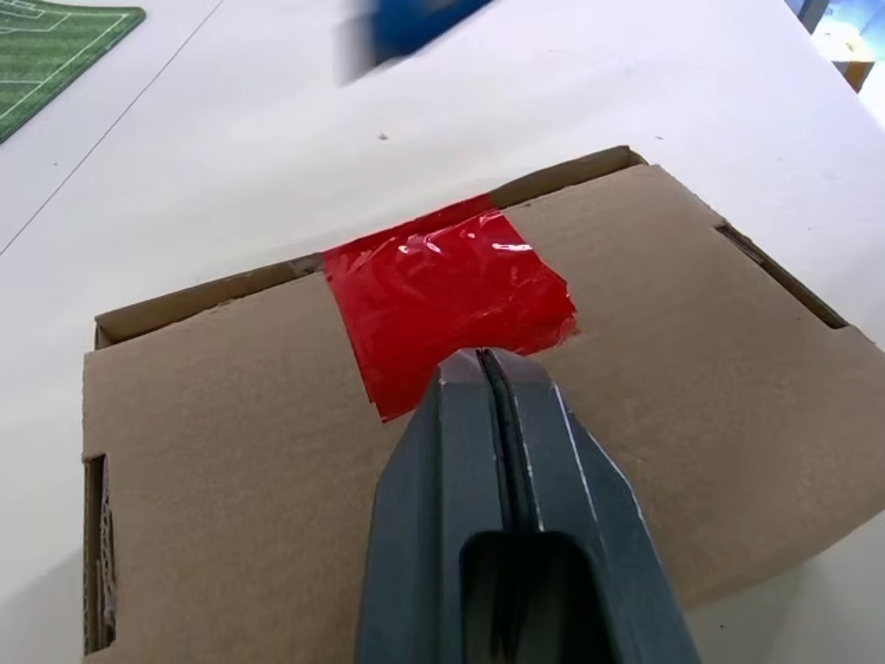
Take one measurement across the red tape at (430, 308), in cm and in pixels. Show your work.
True size ≈ 4.7 cm
Endpoints: (350, 339), (545, 264)
Size in pixels = √((545 - 350)² + (339 - 264)²) = 209 px
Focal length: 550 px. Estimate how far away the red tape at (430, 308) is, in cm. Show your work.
Depth = focal length · true size / size in pixels = 550 · 4.7 / 209 = 12.4 cm
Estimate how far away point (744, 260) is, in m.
0.121
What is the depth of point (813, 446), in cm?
9.4
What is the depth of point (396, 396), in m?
0.105
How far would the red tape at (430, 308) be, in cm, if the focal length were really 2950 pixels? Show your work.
Depth = focal length · true size / size in pixels = 2950 · 4.7 / 209 = 66.3 cm
